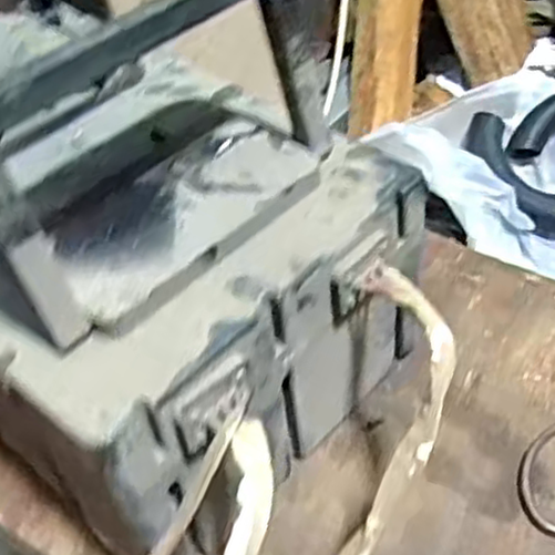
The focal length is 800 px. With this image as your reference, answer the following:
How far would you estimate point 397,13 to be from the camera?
1.034m

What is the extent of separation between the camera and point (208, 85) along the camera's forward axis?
0.520 meters

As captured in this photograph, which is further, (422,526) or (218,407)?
(422,526)

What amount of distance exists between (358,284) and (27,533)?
0.242m

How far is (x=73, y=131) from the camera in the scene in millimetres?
483

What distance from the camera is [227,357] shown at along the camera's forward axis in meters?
0.367

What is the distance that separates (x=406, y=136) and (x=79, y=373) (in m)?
0.670

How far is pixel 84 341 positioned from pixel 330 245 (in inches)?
4.97

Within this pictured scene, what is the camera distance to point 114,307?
0.366 m

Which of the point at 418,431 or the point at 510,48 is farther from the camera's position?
the point at 510,48

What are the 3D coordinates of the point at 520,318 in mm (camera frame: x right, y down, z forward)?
(169, 29, 550)

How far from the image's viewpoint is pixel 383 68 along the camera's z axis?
102.6 centimetres

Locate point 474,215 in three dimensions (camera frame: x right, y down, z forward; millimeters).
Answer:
(236, -74, 948)

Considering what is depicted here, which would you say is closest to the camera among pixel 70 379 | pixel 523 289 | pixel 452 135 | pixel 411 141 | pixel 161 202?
pixel 70 379

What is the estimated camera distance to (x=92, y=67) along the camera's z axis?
0.328 meters

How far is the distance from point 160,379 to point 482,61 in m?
0.844

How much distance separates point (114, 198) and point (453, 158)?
596 mm

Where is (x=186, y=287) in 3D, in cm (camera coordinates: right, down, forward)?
(-4.2, 0.5, 38.1)

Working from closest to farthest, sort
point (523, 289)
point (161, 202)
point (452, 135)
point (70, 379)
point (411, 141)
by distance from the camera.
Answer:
point (70, 379)
point (161, 202)
point (523, 289)
point (411, 141)
point (452, 135)

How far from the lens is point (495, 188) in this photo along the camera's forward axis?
36.74 inches

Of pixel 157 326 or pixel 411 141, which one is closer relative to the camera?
pixel 157 326

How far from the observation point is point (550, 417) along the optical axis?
489 millimetres

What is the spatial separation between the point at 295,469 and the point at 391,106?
656 millimetres
